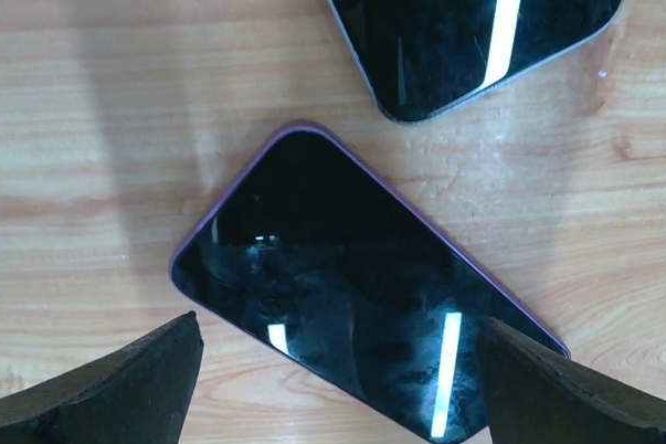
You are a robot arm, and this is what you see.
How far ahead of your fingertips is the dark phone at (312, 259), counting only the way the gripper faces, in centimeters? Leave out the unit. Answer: 2.2
